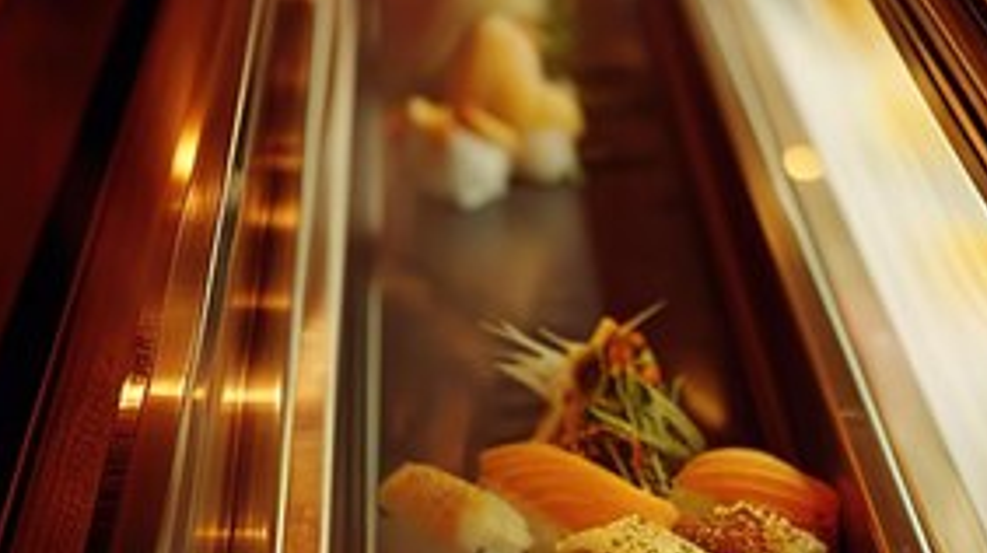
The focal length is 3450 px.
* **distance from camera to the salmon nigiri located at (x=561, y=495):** 833 millimeters
